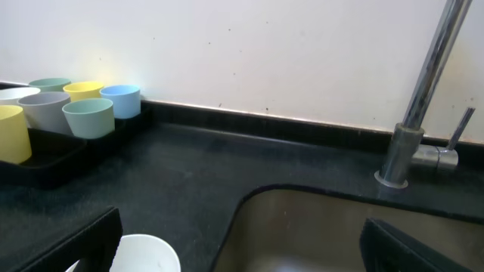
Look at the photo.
Question: fingers to the black tray @ x=57, y=161 how far
Roughly is fine.
Answer: 36 cm

Question: Relative to the hand, does the faucet @ x=390, y=174 fall on the left or right?
Answer: Right

Question: How much approach distance remains between the fingertips and the faucet @ x=390, y=174? Roughly is fine.
Answer: 24 cm

